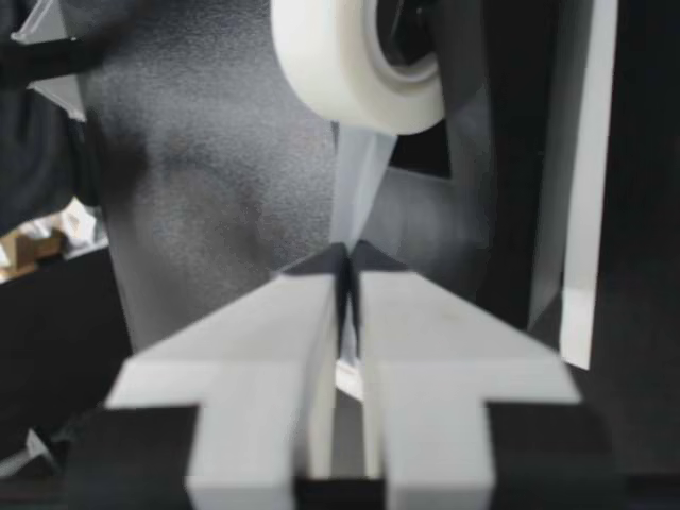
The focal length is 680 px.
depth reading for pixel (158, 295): 40.4 centimetres.
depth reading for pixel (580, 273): 18.1 centimetres.
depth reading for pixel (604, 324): 18.1 centimetres.
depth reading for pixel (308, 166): 24.4 centimetres.
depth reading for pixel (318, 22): 12.9 centimetres.
